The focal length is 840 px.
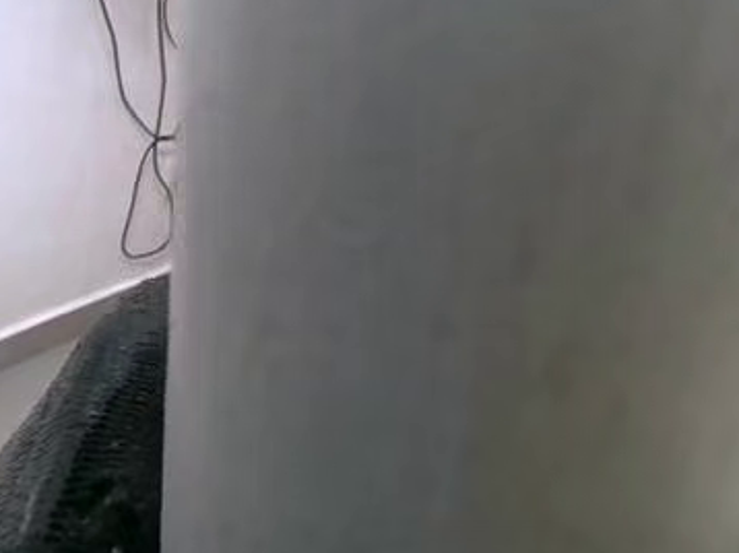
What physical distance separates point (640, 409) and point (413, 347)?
0.58 inches

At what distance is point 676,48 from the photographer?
1.78 inches

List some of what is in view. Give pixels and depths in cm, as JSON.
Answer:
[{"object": "leg", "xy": [515, 194], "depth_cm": 4.8}]

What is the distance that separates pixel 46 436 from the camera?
0.066 metres

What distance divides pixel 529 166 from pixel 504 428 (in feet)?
0.055

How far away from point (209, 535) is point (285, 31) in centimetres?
3.4

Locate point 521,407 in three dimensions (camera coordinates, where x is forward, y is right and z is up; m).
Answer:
(0.053, 0.009, -0.008)

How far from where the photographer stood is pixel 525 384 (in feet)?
0.173

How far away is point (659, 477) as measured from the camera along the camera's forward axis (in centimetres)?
5.7

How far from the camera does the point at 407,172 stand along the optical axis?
48 mm

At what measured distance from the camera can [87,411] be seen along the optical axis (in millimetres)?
66

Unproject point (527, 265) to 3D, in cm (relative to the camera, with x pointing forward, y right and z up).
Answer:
(5.0, 0.9, 0.1)

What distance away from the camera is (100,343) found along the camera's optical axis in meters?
0.074

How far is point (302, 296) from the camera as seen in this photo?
5.2cm
